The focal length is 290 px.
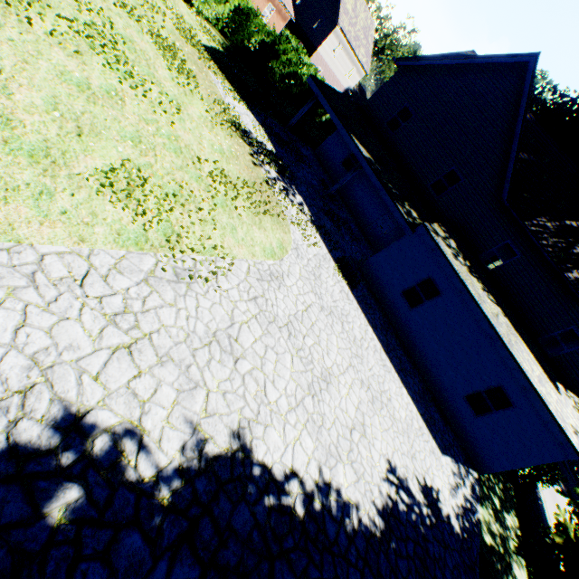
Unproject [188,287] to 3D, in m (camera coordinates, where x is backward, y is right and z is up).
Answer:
(-5.50, -1.92, 0.04)

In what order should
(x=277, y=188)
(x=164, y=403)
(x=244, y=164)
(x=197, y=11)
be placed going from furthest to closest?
(x=197, y=11), (x=277, y=188), (x=244, y=164), (x=164, y=403)

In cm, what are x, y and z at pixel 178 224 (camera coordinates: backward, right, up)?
(-620, -237, 139)

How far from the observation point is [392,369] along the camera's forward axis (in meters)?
10.8

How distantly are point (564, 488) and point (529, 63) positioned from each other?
3395 centimetres

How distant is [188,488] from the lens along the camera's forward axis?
3752 millimetres

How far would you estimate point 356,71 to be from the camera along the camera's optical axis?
140 feet

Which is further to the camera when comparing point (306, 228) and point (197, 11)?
point (197, 11)

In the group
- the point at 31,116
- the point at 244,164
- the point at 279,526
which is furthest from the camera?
the point at 244,164

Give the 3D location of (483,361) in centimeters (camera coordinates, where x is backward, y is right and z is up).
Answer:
(-1172, 786, -291)

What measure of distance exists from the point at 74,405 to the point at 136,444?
2.80 feet

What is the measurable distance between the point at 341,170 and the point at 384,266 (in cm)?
949

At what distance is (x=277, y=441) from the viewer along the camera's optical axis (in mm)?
5191

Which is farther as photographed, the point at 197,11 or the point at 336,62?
the point at 336,62

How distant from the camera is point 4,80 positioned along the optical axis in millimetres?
4855

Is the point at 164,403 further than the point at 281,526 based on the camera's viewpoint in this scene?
No

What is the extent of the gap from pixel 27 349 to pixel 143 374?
131 cm

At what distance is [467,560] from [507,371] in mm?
6553

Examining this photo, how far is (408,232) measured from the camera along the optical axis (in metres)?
13.0

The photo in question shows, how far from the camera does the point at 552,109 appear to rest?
24.0m

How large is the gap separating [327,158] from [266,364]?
60.3ft

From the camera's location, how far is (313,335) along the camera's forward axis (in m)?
7.93

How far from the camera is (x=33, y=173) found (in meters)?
4.40
